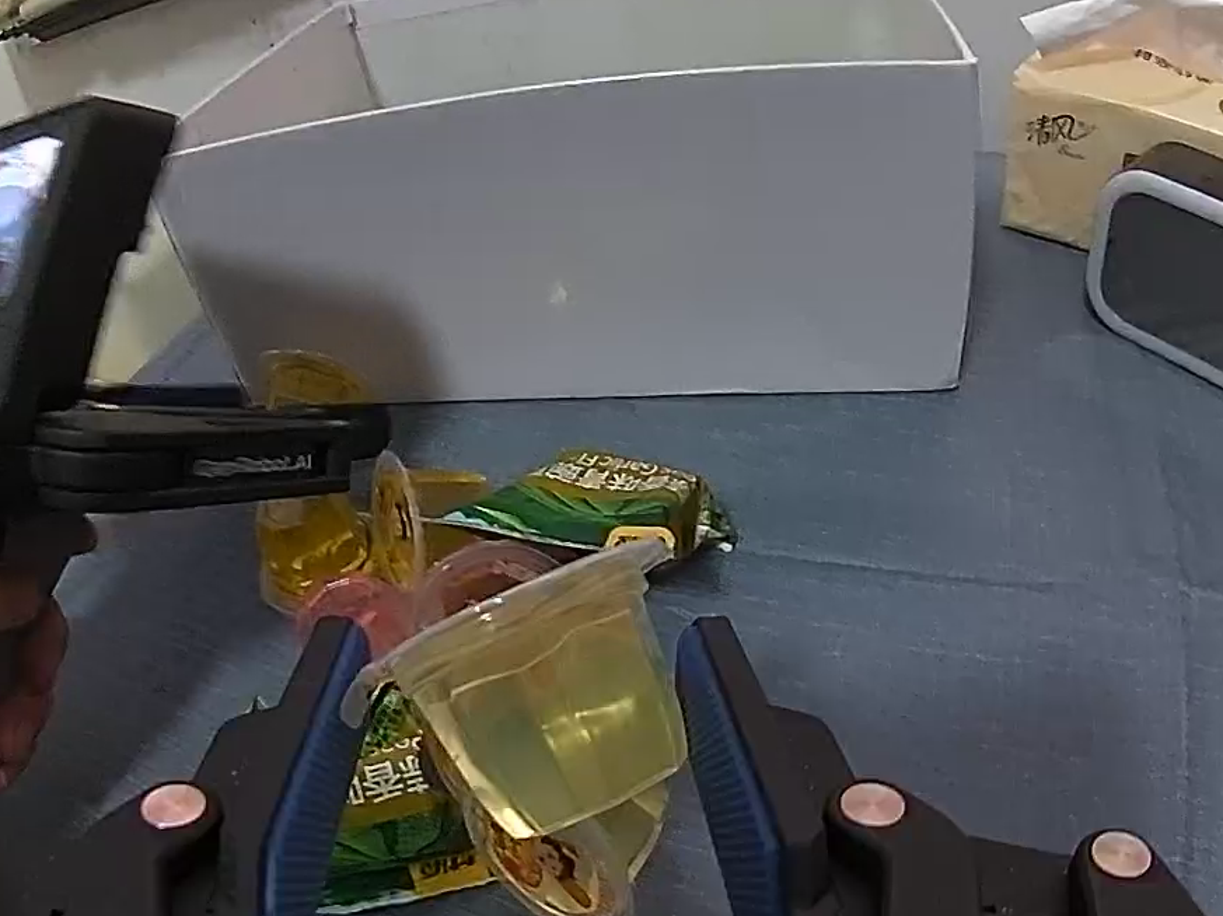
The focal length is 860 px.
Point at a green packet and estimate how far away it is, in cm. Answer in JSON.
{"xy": [589, 499], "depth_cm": 22.9}
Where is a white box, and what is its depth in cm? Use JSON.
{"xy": [636, 170], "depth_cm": 24.6}
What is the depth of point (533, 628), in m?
0.107
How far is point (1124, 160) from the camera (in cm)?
27.1
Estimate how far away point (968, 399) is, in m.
0.269
